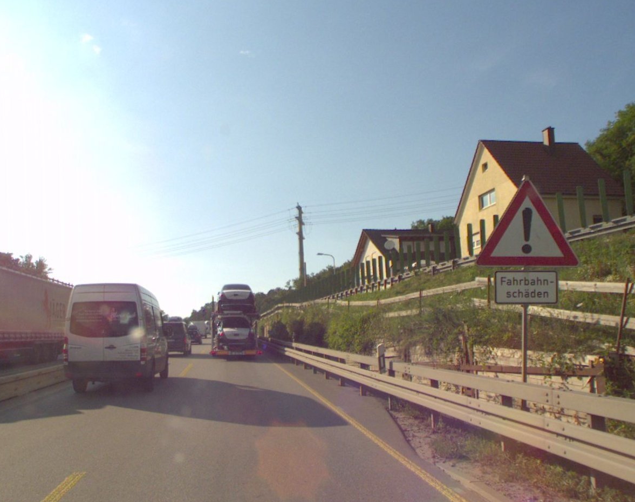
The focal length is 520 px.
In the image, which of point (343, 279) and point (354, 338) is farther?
point (343, 279)

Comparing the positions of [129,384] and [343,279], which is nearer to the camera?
[129,384]

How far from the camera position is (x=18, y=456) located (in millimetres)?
5540

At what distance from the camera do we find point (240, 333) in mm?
24308

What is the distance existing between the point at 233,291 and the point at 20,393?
46.2 feet

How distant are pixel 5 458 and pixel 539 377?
813cm

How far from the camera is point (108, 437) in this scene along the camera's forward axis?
22.1 feet

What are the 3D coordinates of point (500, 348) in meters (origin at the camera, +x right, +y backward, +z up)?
(3.23, -10.21, -1.81)

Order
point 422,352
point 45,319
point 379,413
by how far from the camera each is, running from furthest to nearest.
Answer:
point 45,319 > point 422,352 > point 379,413

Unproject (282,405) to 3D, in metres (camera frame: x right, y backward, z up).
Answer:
(-0.75, -10.26, -3.05)

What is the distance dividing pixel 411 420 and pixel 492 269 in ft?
10.7

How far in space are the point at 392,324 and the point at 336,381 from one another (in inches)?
89.7

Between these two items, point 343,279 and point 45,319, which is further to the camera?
point 343,279

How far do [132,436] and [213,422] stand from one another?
1.53 m

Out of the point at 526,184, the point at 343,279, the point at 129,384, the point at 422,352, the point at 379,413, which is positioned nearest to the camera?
the point at 526,184

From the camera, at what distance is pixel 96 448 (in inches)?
241

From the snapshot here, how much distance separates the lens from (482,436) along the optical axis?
731 centimetres

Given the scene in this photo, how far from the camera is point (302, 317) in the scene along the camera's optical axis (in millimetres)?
29310

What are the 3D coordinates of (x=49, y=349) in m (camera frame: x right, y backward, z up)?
(-13.38, -23.74, -4.72)

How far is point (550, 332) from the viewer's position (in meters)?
8.99

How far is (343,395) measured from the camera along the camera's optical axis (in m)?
11.8

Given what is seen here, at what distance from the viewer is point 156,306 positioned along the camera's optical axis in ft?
45.5

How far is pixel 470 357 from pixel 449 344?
61 centimetres
